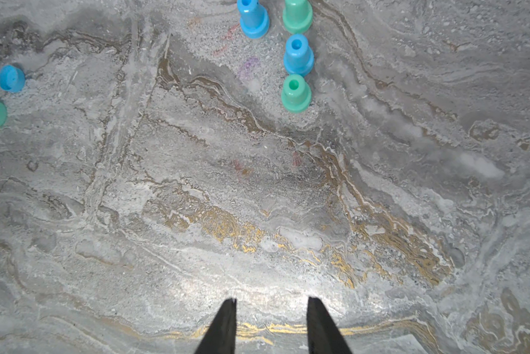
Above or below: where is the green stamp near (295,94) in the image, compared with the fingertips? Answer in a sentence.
In the image, the green stamp near (295,94) is above the fingertips.
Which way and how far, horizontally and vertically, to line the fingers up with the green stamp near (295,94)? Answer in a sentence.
Along its own axes, the gripper should go toward the green stamp near (295,94) by 0.014 metres right and 0.052 metres up.
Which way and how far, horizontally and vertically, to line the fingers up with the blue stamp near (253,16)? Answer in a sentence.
Along its own axes, the gripper should go toward the blue stamp near (253,16) by 0.019 metres left and 0.103 metres up.
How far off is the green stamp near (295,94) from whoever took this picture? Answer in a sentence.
The distance from the camera to the green stamp near (295,94) is 0.192 metres.
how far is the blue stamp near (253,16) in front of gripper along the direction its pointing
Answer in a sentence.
Moving straight along its axis, the tool tip reaches the level of the blue stamp near (253,16) after 0.173 metres.
